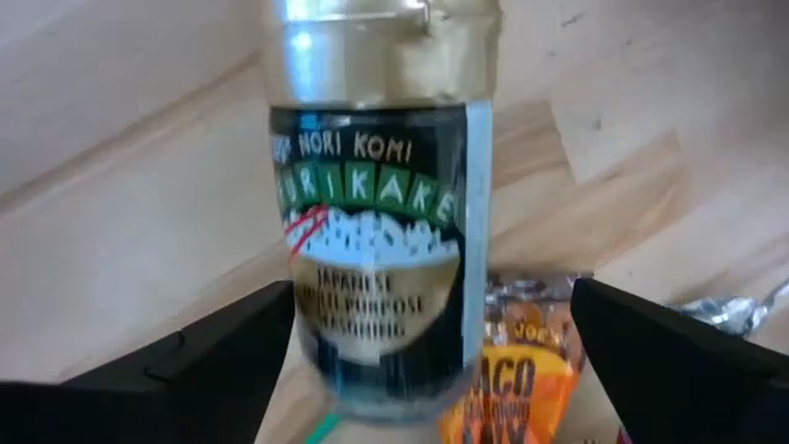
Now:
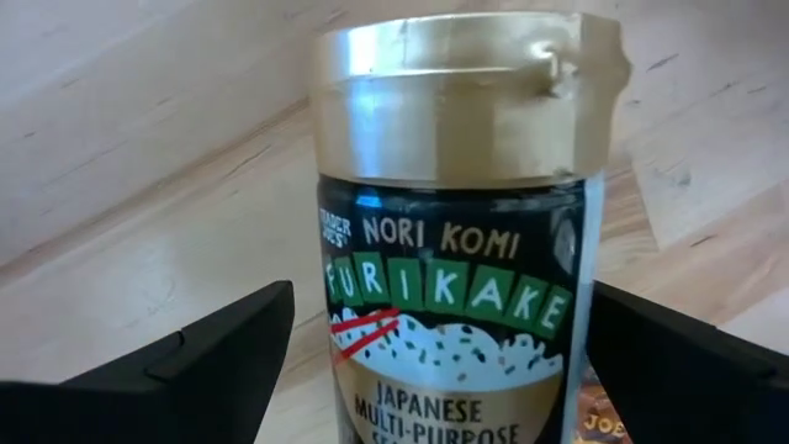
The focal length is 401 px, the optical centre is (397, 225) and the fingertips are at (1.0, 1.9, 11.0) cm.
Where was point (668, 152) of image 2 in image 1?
[582, 99]
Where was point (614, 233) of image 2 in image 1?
[537, 169]
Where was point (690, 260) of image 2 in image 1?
[604, 193]
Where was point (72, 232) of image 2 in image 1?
[64, 167]
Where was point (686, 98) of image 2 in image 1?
[592, 51]
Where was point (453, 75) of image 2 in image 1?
[356, 20]
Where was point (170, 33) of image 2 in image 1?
out of view
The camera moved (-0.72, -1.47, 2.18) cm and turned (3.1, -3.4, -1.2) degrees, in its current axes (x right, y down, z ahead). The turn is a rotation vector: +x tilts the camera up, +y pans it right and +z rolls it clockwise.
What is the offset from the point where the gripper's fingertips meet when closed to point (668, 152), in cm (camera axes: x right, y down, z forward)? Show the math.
Match in image 1: (582, 99)
Lens distortion: small
Corrected for the turn = (582, 99) rotated by (-3.1, 3.4, 1.2) degrees = (611, 123)
Shift in x = 611 - 668 = -57 px
Pixels from centre = 611 - 397 = 214 px
Depth = (focal length · move right - pixels from centre · move ahead) / shift = (401 · (-0.72) - 214 · 2.18) / (-57) = (-288.72 - 466.52) / (-57) = -755.24 / (-57) = 13.2 cm
Right of the camera = (x - centre x) · depth / focal length = (668 - 397) · 13.2 / 401 = 8.9 cm
Down from the camera = (y - centre y) · depth / focal length = (152 - 225) · 13.2 / 401 = -2.4 cm
Offset = (right, down, depth) - fingertips = (8.9, -2.4, 13.2) - (1.0, 1.9, 11.0) = (7.9, -4.3, 2.2) cm
Would closing now pinch that exact spot? no
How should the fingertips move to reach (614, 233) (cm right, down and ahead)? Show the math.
Match in image 1: (537, 169)
Lens distortion: small
Corrected for the turn = (537, 169) rotated by (-3.1, 3.4, 1.2) degrees = (564, 193)
Shift in x = 564 - 614 = -50 px
Pixels from centre = 564 - 397 = 167 px
Depth = (focal length · move right - pixels from centre · move ahead) / shift = (401 · (-0.72) - 167 · 2.18) / (-50) = (-288.72 - 364.06) / (-50) = -652.78 / (-50) = 13.1 cm
Right of the camera = (x - centre x) · depth / focal length = (614 - 397) · 13.1 / 401 = 7.1 cm
Down from the camera = (y - centre y) · depth / focal length = (233 - 225) · 13.1 / 401 = 0.3 cm
Offset = (right, down, depth) - fingertips = (7.1, 0.3, 13.1) - (1.0, 1.9, 11.0) = (6.1, -1.6, 2.1) cm
Would closing now pinch that exact spot? no
